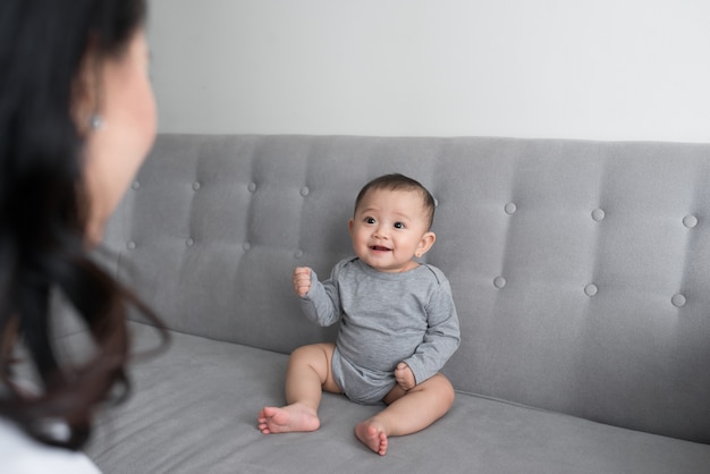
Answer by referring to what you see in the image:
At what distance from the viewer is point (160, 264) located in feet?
6.91

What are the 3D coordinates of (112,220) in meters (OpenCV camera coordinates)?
(-0.81, -0.06, 2.20)

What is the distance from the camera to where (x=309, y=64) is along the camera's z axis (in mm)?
2166

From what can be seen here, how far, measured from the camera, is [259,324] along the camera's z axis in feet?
6.25

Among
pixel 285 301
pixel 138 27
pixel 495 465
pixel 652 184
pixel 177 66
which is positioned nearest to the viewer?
pixel 138 27

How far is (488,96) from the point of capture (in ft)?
6.04

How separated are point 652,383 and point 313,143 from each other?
3.56 ft

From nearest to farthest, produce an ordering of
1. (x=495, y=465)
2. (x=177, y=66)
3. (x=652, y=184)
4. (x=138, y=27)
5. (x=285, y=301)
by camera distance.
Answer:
(x=138, y=27) → (x=495, y=465) → (x=652, y=184) → (x=285, y=301) → (x=177, y=66)

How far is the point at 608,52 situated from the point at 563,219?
1.54 feet

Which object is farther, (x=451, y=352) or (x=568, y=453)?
(x=451, y=352)

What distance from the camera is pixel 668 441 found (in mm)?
1373

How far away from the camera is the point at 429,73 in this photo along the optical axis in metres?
1.93

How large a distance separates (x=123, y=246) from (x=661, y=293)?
166cm

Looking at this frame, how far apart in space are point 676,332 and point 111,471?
1196 millimetres

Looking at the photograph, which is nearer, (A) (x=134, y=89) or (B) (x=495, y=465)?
(A) (x=134, y=89)

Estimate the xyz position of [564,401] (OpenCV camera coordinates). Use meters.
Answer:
(0.48, 0.38, 1.52)

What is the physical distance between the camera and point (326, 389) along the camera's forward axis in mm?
1647

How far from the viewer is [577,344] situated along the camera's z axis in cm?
151

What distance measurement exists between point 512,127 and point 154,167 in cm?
117

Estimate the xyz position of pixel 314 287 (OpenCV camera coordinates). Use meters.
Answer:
(-0.10, 0.13, 1.64)

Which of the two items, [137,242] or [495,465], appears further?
[137,242]

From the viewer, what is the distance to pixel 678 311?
143 cm

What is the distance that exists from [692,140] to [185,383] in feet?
4.55
